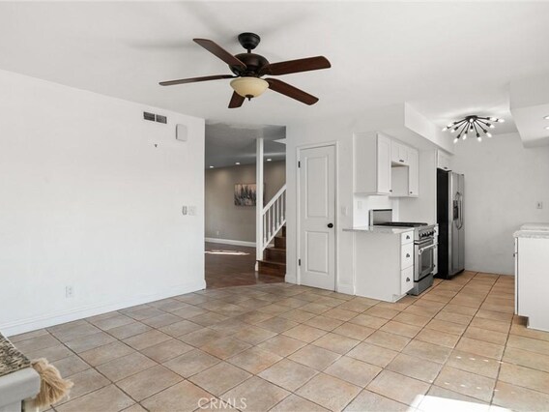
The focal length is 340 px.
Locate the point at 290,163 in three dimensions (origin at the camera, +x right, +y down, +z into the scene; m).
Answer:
(0.25, -0.64, 5.14)

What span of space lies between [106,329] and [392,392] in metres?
2.64

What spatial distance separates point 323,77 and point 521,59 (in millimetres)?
1642

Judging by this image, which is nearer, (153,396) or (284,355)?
(153,396)

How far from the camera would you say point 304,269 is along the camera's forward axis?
4.96 metres

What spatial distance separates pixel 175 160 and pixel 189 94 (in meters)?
1.04

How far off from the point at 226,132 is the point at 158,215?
6.99ft

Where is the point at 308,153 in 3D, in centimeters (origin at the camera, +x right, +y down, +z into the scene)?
(51, -77, 494)

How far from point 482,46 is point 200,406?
125 inches

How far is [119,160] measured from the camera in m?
3.94

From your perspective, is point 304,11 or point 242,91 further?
point 242,91

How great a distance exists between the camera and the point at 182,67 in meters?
2.99

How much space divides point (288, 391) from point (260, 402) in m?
0.21

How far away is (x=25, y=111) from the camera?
10.7 feet

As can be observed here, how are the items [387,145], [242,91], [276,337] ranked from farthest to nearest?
[387,145]
[276,337]
[242,91]

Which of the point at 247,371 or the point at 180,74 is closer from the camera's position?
the point at 247,371

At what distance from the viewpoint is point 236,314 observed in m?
3.69

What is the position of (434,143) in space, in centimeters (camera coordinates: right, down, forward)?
(236, -92, 491)

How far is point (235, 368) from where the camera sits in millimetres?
2468

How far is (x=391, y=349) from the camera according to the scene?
2754 mm

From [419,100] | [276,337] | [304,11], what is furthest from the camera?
[419,100]

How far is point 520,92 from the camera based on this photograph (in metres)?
3.14

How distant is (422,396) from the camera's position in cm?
207
